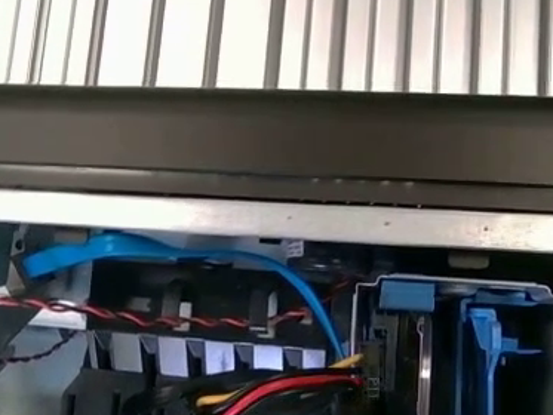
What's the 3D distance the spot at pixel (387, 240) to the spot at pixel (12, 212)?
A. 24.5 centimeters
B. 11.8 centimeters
B.

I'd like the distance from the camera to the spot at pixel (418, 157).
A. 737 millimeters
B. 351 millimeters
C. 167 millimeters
C.

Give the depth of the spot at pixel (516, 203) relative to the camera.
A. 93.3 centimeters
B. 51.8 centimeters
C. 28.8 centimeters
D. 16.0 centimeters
D.

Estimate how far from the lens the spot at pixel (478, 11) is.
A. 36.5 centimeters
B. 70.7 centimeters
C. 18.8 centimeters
A.

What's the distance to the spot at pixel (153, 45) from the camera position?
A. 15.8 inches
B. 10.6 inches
A.

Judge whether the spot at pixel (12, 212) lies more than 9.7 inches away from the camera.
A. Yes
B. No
B.

